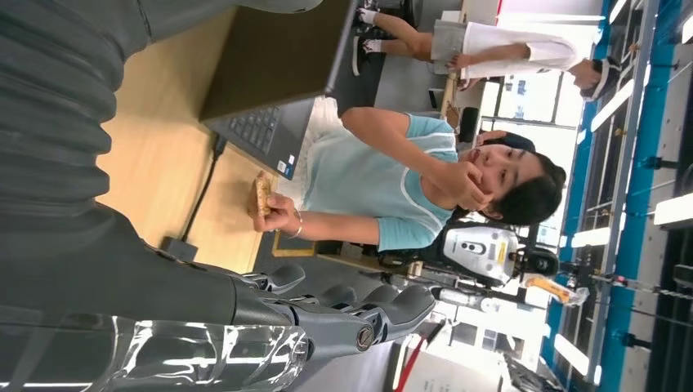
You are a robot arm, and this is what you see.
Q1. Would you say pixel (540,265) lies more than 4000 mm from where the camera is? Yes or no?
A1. no

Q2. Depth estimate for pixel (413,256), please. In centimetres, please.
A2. 250.1 cm

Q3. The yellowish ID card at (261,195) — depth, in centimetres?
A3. 58.0 cm

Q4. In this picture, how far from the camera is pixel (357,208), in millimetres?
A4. 1002 mm

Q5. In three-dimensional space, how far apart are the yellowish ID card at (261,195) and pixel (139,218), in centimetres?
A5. 21.0 cm

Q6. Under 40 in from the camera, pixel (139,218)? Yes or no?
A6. yes

